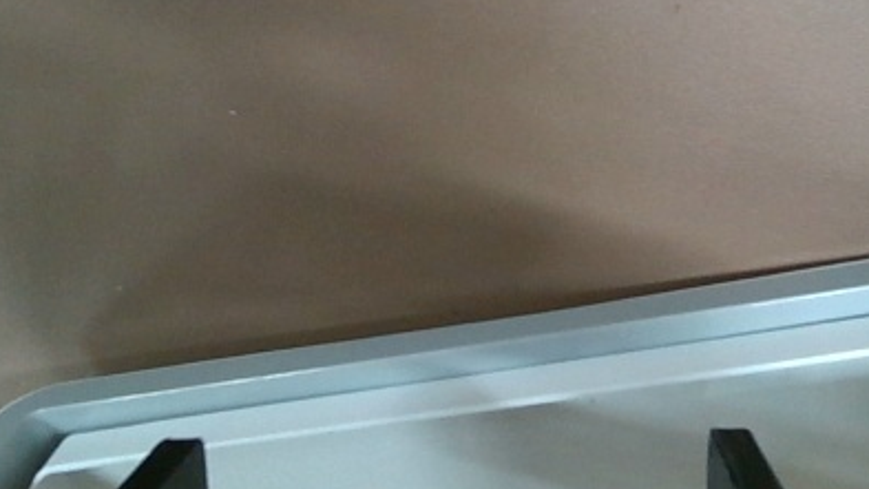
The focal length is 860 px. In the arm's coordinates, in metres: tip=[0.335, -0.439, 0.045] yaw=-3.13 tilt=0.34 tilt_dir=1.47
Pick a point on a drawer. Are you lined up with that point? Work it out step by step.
Drawer: pixel (556, 352)
Spot straight below the gripper: (478, 335)
Gap right in the picture ≈ 0.018 m
Gap up in the picture ≈ -0.003 m
Picture right, in the arm's axes = (cos(yaw), sin(yaw)) = (cos(-3.13), sin(-3.13)) = (-1.000, -0.012)
Picture up, in the arm's axes = (-sin(yaw), cos(yaw)) = (0.012, -1.000)
Move = gap right · picture right + gap up · picture up = 0.018 · (-1.000, -0.012) + (-0.003) · (0.012, -1.000) = (-0.018, 0.003) m
New position = tip + move = (0.335, -0.439) + (-0.018, 0.003) = (0.317, -0.436) m
Length of the move = √((-0.018)² + 0.003²) = 0.018 m
Lined up (within 0.02 m)? 0.018 < 0.02, so yes
